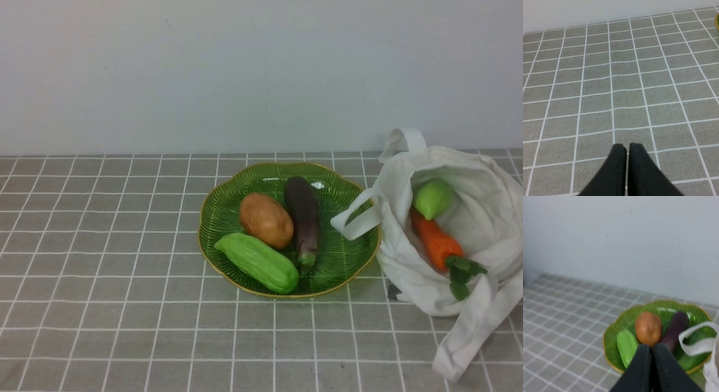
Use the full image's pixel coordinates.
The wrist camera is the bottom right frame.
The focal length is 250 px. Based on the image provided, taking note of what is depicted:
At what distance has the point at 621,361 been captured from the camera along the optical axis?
0.448 meters

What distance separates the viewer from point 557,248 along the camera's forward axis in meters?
0.767

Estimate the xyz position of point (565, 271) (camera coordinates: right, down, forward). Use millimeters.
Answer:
(-177, -71, 806)

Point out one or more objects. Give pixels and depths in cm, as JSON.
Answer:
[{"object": "plate", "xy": [666, 307], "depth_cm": 54.3}]

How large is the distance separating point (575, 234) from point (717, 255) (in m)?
0.385

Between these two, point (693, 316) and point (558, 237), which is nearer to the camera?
point (693, 316)

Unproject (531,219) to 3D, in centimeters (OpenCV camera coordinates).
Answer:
(-26.2, -22.0, 75.4)

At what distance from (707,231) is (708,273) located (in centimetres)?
10.3

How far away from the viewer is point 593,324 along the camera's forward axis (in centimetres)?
57.4

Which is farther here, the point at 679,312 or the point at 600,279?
the point at 600,279

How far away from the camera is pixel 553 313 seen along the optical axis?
25.03 inches

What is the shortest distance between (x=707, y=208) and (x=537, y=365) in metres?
0.455

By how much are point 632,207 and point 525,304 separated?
381mm

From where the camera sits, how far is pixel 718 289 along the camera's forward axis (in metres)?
0.568

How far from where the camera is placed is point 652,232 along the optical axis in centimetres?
56.9

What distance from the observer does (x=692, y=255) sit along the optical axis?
1.825ft

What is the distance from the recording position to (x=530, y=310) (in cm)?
65.9

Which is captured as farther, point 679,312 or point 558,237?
point 558,237
